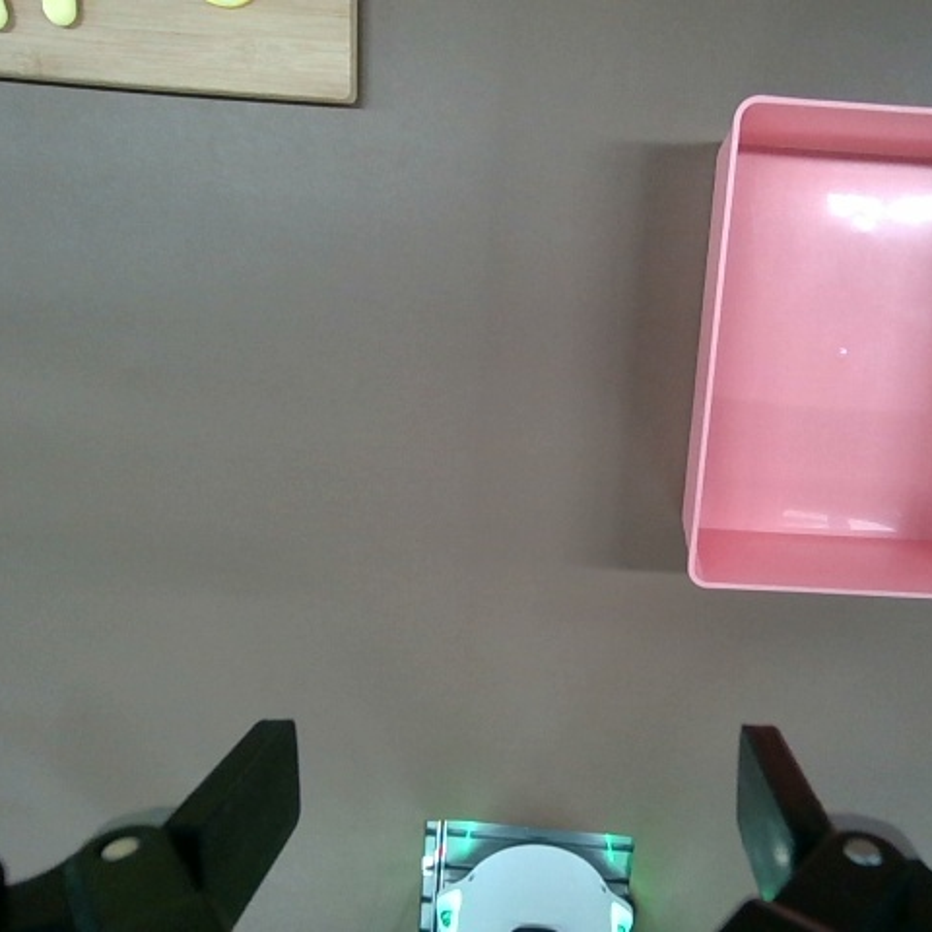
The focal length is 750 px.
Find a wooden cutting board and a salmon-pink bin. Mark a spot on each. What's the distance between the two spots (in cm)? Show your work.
Wooden cutting board: at (241, 76), depth: about 53.1 cm
Salmon-pink bin: at (861, 560), depth: about 58.0 cm
Offset in the image plane: about 57.8 cm
Depth offset = 58.0 - 53.1 = 4.9 cm
Distance = sqrt(offset in the image plane^2 + depth offset^2) = sqrt(57.8^2 + 4.9^2) = 58.0 cm
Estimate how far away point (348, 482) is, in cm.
61.2
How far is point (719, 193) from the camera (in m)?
0.523
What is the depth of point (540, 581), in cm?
63.5
